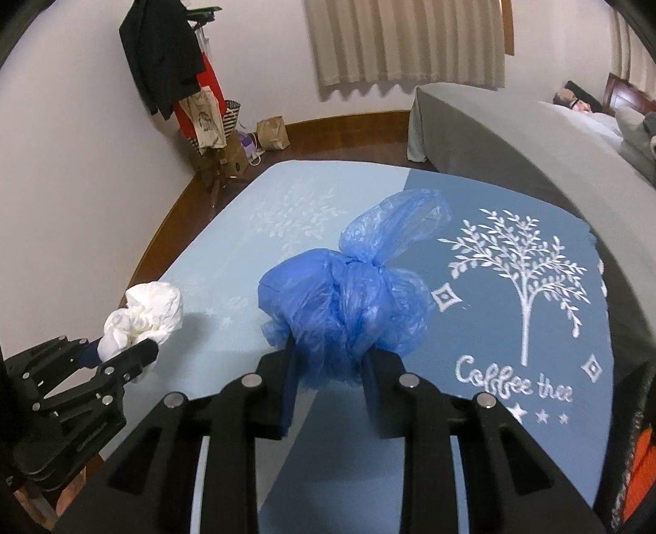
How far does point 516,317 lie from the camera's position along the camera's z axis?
19.9cm

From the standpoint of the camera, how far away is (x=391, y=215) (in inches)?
5.21

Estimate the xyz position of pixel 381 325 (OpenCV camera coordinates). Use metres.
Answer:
(0.021, 0.023, 0.100)

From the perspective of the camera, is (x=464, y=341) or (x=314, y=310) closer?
(x=314, y=310)

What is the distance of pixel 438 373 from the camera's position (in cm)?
18.5

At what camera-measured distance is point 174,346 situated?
0.785 feet

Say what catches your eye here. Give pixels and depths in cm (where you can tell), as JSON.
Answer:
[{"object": "white bag", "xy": [145, 314], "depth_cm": 15.0}, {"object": "mat", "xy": [546, 443]}, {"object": "knotted blue plastic bag", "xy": [346, 301], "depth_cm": 10.6}]

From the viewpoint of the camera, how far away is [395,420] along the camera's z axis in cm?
6.3

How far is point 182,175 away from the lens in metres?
1.35

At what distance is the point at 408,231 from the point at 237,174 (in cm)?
171.9

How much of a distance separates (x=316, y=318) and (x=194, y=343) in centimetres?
20.0

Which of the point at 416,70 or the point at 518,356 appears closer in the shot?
the point at 518,356

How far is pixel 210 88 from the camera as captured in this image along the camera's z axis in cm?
99.4

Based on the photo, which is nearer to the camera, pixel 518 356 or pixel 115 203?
pixel 518 356

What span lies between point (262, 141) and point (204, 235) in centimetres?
177.5

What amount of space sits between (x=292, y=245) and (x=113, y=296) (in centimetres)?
95.3

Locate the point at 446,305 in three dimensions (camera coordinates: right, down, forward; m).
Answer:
(0.112, 0.036, 0.225)

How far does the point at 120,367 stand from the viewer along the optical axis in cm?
11.4
